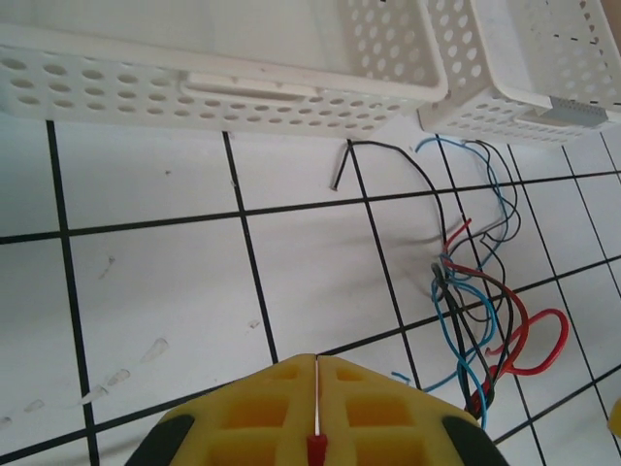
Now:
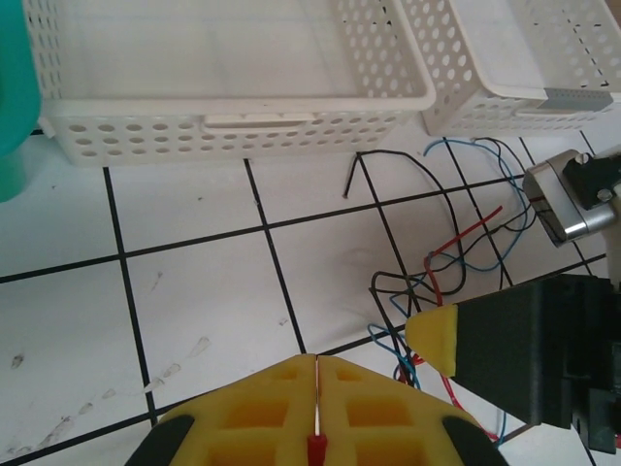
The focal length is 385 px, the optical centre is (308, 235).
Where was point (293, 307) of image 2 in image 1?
[267, 308]
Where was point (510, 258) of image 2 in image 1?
[489, 267]
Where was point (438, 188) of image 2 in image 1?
[429, 188]
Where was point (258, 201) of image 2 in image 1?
[236, 182]
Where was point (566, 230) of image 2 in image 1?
moved
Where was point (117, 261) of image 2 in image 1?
[58, 240]
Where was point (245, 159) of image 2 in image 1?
[225, 132]
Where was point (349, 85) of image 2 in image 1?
[344, 64]
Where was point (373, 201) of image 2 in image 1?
[360, 195]
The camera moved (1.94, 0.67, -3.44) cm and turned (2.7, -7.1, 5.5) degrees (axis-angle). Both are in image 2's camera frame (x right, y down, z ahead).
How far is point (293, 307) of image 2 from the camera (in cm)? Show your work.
In image 1: (267, 308)
Lens distortion: small
Without the rotation = (267, 308) rotated by (-2.7, 7.1, -5.5) degrees = (323, 328)
Disparity in x = 323 - 293 = 30 px
Pixels from centre = 323 - 308 = 15 px
Depth = (focal length * move right - pixels from centre * move ahead) / disparity = (385 * 1.94 - 15 * (-3.44)) / 30 = (746.9 - (-51.6)) / 30 = 798.5 / 30 = 26.6 cm
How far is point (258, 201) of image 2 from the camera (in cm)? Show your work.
In image 1: (236, 182)
Lens distortion: small
Without the rotation = (236, 182) rotated by (-2.7, 7.1, -5.5) degrees = (281, 206)
Disparity in x = 281 - 258 = 23 px
Pixels from centre = 281 - 308 = -27 px
Depth = (focal length * move right - pixels from centre * move ahead) / disparity = (385 * 1.94 - (-27) * (-3.44)) / 23 = (746.9 - 92.88) / 23 = 654.02 / 23 = 28.4 cm
